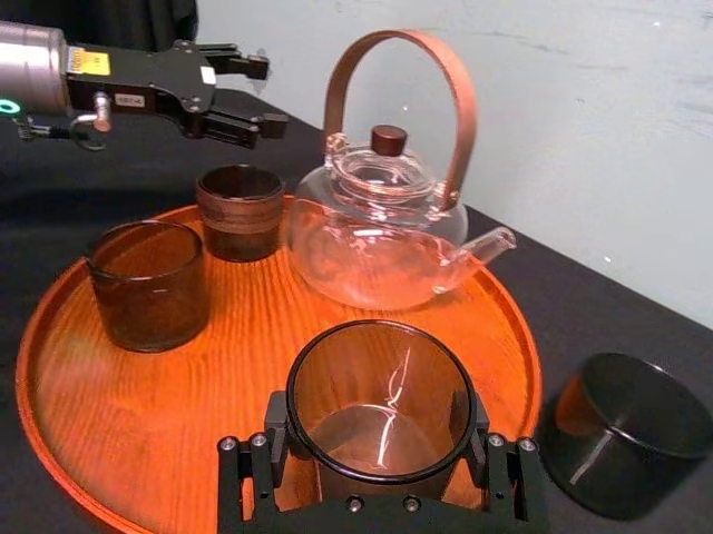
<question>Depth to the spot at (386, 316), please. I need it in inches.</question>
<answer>It's roughly 13.4 inches from the lens.</answer>
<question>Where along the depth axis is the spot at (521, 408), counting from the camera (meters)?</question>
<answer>0.279 meters from the camera.</answer>
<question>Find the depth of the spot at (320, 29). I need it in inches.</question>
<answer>It's 25.4 inches away.</answer>
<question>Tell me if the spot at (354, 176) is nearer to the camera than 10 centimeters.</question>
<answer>no</answer>
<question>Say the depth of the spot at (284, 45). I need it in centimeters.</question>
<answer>72.3 centimeters.</answer>
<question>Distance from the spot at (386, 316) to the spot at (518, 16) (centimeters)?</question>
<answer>Somewhere around 33.2 centimeters.</answer>
